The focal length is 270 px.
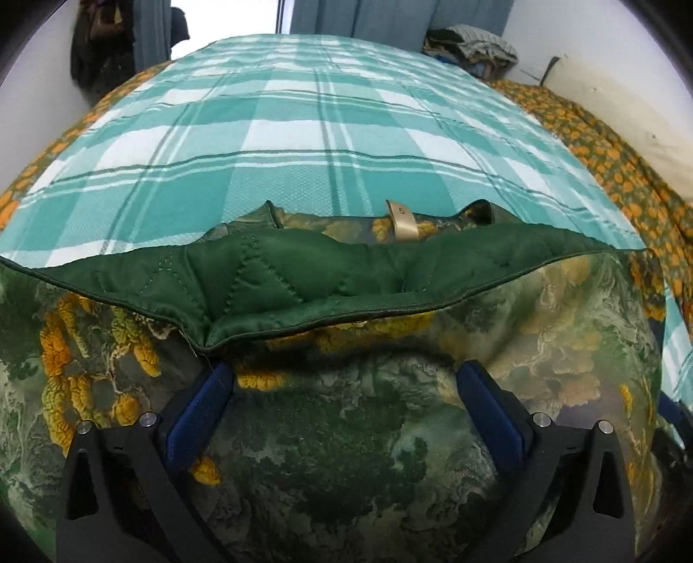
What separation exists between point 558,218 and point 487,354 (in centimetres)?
27.1

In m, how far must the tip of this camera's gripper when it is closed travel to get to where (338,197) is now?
0.109

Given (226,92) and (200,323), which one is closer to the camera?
(200,323)

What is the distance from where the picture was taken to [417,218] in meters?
0.154

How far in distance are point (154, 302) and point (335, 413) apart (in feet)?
0.292

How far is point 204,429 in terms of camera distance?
0.075m

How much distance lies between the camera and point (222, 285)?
0.104 m

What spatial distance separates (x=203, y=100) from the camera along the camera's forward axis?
0.835ft

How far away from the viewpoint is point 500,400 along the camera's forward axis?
76 millimetres

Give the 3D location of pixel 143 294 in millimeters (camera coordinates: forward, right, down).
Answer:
(94, -90, 3)

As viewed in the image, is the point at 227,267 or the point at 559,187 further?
the point at 559,187

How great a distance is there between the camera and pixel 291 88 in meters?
0.300

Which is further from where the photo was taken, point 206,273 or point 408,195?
point 408,195

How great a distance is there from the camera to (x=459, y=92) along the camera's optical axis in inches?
21.97

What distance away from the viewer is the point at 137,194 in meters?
0.156

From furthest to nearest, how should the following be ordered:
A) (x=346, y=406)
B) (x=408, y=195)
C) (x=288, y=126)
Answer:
(x=288, y=126), (x=408, y=195), (x=346, y=406)

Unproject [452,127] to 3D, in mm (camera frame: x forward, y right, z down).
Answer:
(317, 156, -233)

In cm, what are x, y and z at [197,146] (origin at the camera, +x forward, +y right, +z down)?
(19.5, -13.6, -13.0)

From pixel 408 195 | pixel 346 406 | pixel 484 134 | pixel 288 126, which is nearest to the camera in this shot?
pixel 346 406

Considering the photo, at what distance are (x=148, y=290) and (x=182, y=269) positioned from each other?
2.0 centimetres

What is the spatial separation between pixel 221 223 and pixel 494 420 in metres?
0.171

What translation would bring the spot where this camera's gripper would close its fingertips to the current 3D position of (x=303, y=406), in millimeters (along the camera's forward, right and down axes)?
(-32, -16, 13)

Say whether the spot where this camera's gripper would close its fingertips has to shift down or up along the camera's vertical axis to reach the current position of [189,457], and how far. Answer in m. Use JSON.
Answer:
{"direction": "down", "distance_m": 0.020}

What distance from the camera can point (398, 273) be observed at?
126 millimetres

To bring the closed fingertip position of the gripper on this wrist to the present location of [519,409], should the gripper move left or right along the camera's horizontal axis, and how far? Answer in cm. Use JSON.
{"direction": "right", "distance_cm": 5.9}

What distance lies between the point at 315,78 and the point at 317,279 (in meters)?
0.424

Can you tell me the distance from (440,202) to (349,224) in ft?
0.305
